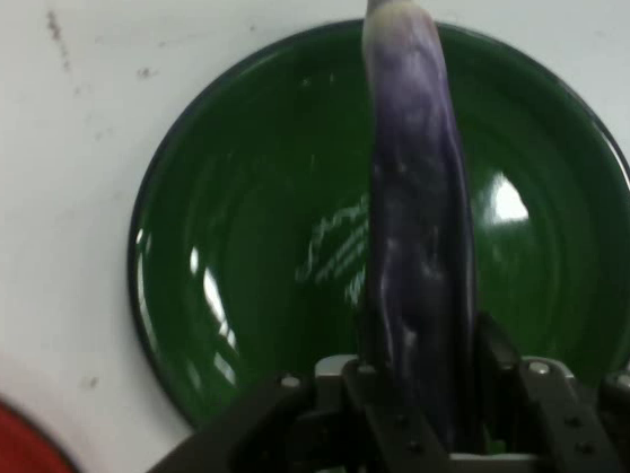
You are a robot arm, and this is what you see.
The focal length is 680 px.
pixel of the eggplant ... (417, 227)
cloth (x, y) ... Cloth not found
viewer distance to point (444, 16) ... 35.7 centimetres
